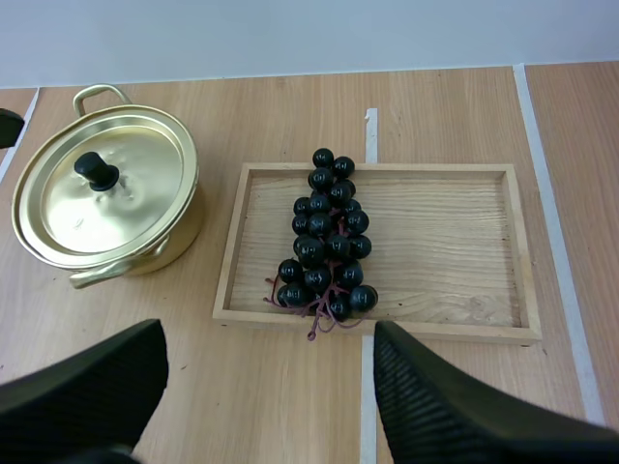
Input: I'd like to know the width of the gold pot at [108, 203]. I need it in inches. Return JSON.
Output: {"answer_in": 6.6}
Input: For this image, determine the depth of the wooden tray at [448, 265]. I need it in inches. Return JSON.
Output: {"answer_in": 12.9}
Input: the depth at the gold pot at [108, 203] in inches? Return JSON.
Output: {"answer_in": 12.6}
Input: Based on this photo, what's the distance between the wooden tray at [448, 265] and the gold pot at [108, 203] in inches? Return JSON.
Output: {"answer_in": 11.7}
